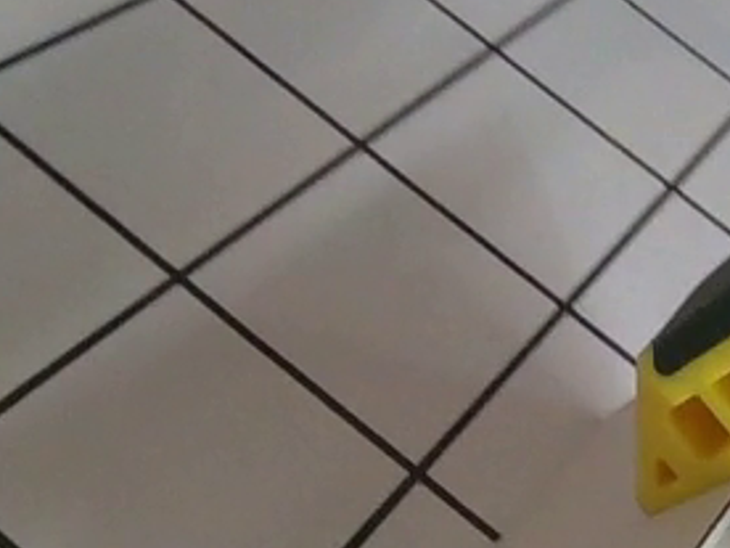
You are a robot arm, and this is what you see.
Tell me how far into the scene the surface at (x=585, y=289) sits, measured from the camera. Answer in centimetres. 39.9
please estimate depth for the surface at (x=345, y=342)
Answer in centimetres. 35.1
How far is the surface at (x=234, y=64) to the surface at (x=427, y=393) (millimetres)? 154
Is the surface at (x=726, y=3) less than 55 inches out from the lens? Yes
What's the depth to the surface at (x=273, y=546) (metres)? 0.298
